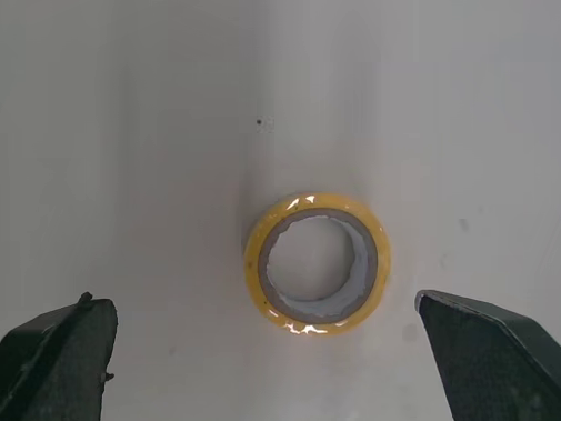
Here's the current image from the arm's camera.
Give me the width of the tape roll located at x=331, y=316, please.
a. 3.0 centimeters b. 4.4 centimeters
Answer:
b
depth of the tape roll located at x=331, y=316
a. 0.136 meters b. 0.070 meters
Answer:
a
